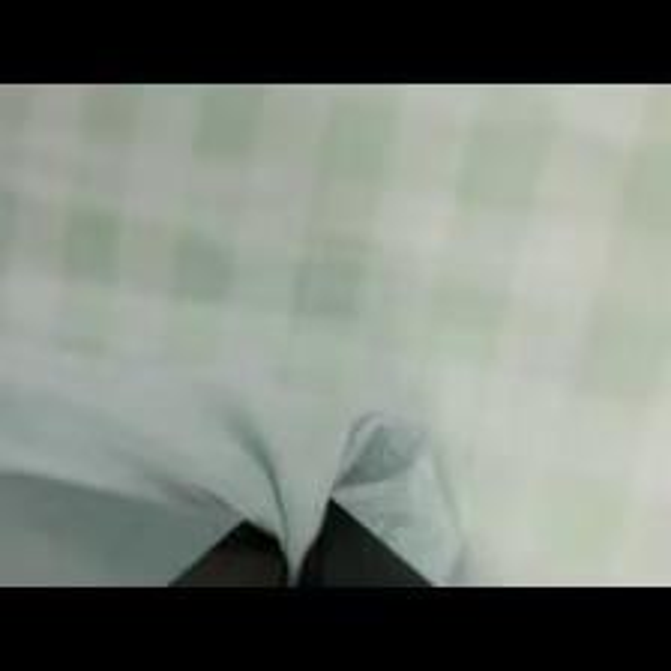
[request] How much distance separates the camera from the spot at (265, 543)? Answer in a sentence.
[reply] Seen from the camera, the spot at (265, 543) lies at a depth of 152 mm.
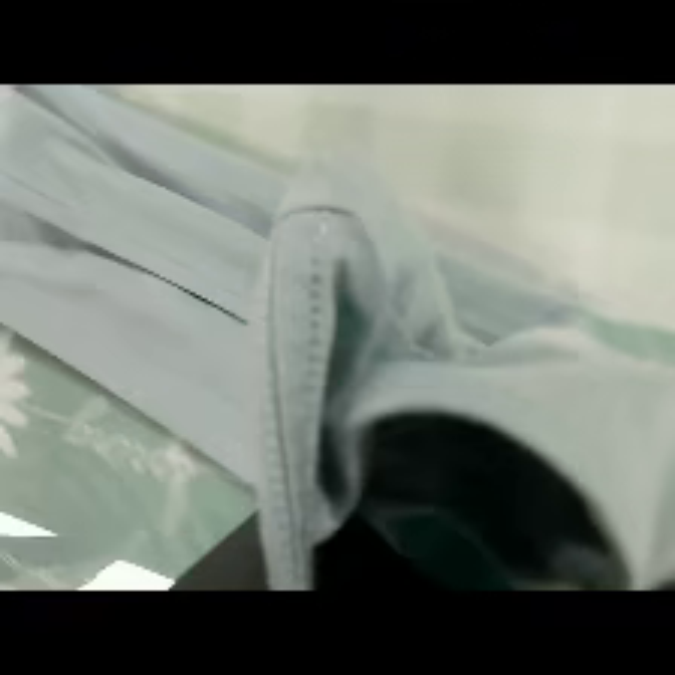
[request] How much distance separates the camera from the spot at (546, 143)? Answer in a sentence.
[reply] Seen from the camera, the spot at (546, 143) lies at a depth of 336 mm.
